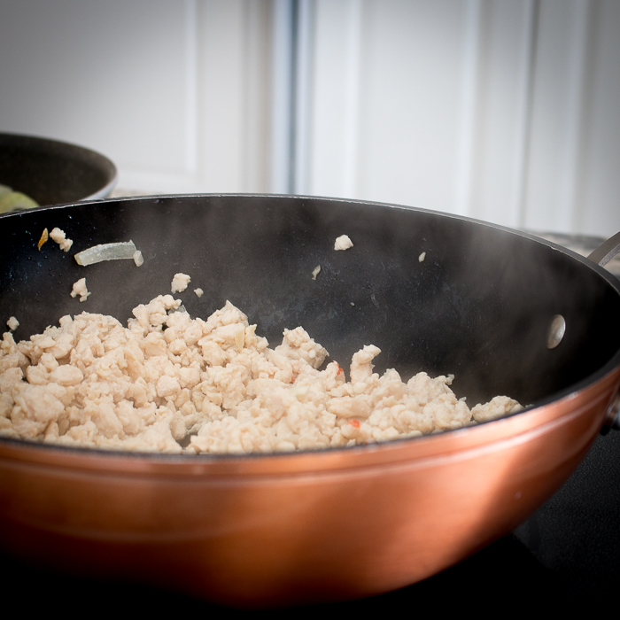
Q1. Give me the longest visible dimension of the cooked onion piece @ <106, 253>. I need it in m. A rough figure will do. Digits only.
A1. 0.03

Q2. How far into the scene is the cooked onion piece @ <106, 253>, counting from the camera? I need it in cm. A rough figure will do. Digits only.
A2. 46

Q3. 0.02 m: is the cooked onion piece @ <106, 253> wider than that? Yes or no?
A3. No.

